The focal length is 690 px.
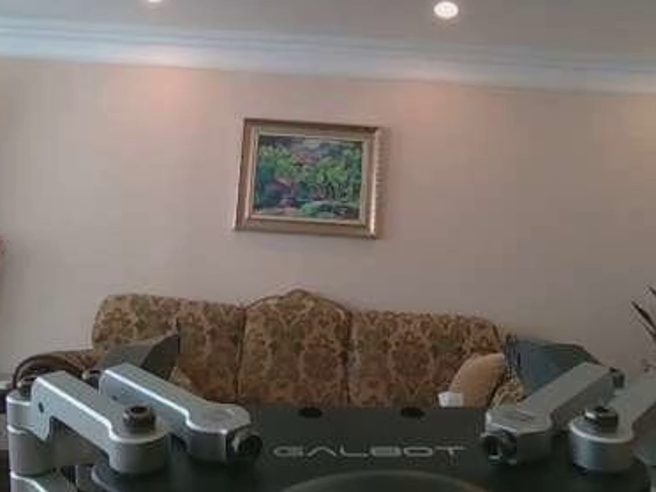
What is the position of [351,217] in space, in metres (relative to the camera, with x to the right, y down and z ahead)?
(0.129, -0.161, 3.800)

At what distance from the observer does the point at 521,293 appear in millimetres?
3789

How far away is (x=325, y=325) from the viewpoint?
3455 mm

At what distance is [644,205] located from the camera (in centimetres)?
388.1

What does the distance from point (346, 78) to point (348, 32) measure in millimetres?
259

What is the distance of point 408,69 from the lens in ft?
12.89

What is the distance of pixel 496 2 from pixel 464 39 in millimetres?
452

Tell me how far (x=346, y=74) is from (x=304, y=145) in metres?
0.49

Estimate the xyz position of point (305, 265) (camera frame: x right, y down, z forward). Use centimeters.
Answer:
(-12.1, 9.9, 376.3)

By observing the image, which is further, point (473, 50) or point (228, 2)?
point (473, 50)

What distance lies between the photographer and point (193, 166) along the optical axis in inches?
149.77

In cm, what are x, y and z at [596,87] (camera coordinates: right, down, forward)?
(156.5, -92.8, 397.1)

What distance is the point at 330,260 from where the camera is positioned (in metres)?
3.77

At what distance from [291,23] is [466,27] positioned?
0.96 meters

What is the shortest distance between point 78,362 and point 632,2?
3.02 m

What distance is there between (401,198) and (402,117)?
47.3 cm

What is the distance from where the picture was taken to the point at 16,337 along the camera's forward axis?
363.8 cm

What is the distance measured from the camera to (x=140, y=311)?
3.41 m

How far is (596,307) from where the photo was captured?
149.34 inches
